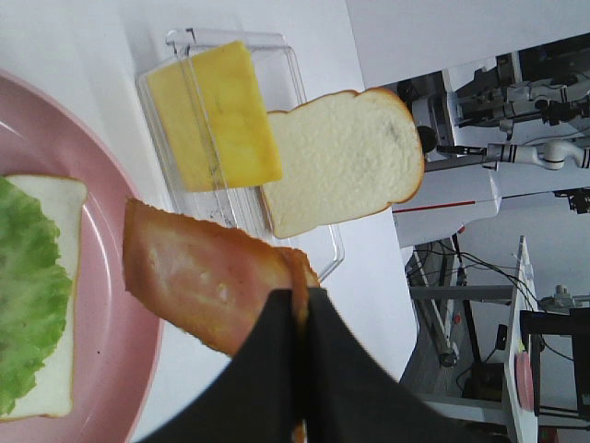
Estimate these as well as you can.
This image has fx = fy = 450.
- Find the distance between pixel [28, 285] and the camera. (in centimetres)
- 19.0 cm
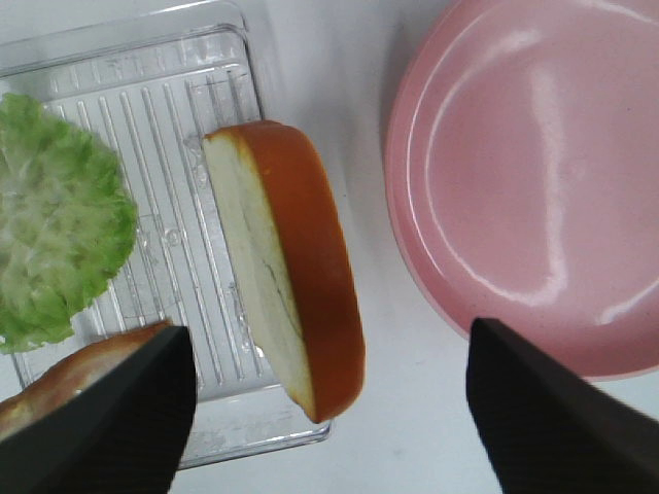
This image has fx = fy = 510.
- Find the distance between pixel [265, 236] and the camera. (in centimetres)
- 15.1 cm
